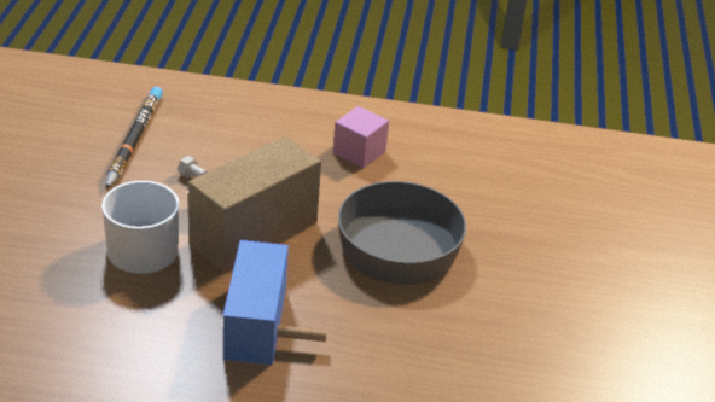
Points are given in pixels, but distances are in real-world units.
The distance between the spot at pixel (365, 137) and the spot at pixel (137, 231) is 22.8 cm.
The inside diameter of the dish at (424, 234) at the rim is 9.8 cm.
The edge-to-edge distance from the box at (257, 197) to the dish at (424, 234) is 1.9 cm.
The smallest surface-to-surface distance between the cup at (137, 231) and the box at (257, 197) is 0.7 cm.
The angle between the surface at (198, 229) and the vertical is 0°.
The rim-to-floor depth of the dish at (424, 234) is 2.4 cm.
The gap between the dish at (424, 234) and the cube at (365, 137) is 5.4 cm.
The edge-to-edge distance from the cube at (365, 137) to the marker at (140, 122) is 16.5 cm.
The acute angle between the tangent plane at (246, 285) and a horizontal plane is 0°.
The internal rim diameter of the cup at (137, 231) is 5.4 cm.
